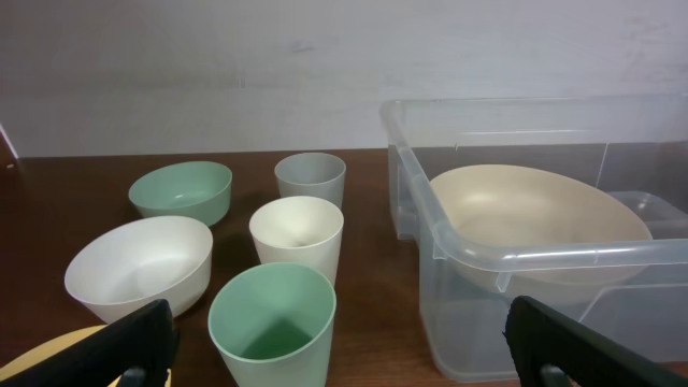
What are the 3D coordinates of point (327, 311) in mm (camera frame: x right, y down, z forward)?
(-12, 77, 231)

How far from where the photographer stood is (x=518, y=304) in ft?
0.298

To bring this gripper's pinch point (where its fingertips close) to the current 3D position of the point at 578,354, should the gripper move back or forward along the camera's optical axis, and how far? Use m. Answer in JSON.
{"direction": "back", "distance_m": 0.027}

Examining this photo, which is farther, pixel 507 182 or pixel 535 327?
pixel 507 182

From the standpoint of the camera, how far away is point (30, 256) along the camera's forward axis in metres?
0.390

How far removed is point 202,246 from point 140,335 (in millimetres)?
280

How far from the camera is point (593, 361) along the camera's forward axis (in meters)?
0.065

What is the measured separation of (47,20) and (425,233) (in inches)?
25.36

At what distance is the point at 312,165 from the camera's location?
403 mm

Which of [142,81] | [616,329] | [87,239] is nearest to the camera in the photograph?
[616,329]

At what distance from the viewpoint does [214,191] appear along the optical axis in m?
0.483

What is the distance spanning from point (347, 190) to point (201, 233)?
0.714 ft

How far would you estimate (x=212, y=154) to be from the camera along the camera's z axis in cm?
61.9

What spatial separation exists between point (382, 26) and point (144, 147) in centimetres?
45.6

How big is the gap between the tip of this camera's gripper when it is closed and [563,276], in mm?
148

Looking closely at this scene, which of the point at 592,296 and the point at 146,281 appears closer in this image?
the point at 592,296

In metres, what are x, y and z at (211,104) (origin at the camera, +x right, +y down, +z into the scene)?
(-0.223, -0.149, 0.580)

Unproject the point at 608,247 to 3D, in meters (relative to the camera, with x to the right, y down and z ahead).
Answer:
(0.131, 0.027, 0.172)

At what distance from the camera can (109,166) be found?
1.924ft

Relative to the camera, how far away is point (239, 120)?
1.954 feet

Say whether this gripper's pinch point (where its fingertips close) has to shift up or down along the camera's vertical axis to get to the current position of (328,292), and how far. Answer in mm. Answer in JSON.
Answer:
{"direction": "down", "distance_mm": 32}

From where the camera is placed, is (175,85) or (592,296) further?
(175,85)

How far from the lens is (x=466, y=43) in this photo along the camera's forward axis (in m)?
0.542

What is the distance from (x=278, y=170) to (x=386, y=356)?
21.3 centimetres

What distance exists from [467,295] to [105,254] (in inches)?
12.74

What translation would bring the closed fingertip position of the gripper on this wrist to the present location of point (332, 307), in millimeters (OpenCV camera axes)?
(-7, 36, 118)

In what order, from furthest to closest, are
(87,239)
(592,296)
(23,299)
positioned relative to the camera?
(87,239) → (23,299) → (592,296)
